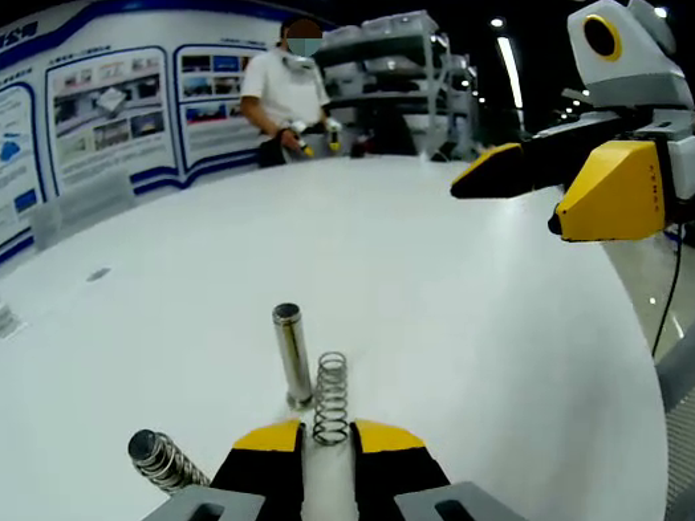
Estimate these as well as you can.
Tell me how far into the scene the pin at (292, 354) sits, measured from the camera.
about 11.9 centimetres

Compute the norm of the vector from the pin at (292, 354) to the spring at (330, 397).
about 3.8 centimetres

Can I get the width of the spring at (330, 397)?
about 1.8 centimetres

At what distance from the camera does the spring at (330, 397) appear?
about 13.8 centimetres

